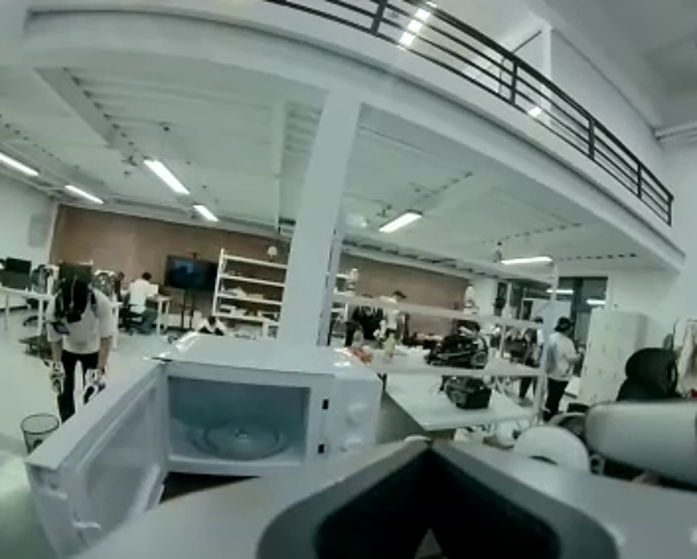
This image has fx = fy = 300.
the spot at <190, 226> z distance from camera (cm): 584.5
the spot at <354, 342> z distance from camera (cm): 183.0
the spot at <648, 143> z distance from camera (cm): 302.8
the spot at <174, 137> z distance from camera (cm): 314.0
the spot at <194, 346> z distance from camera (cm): 62.1
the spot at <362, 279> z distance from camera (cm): 558.0
